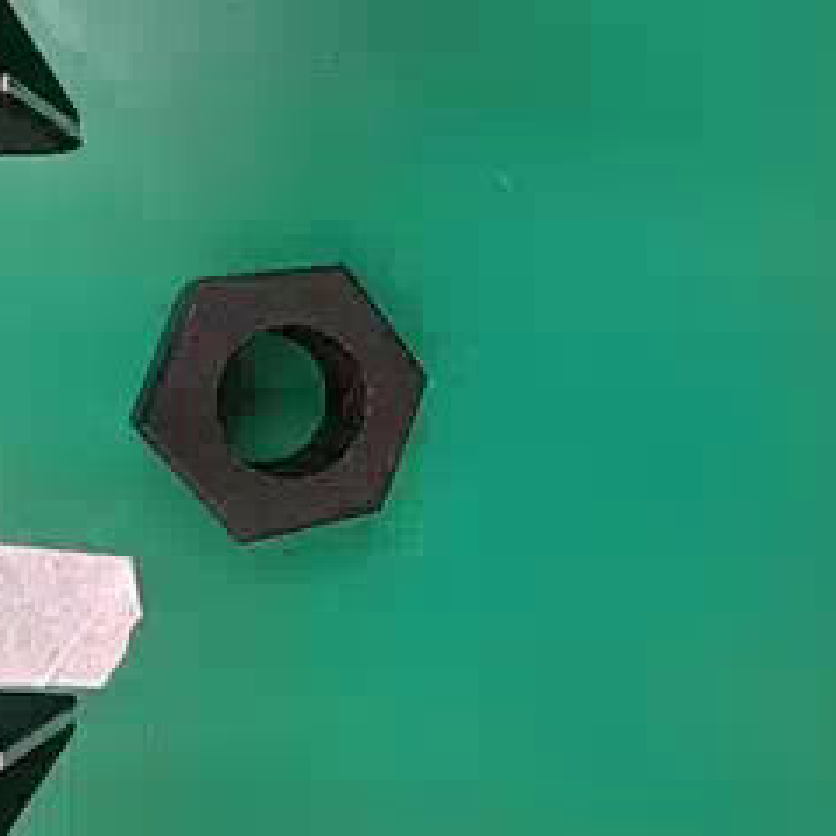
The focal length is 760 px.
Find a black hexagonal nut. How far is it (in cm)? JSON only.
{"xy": [327, 484], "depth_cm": 25.7}
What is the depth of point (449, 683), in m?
0.337
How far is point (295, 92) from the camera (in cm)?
30.4
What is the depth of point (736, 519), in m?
0.404
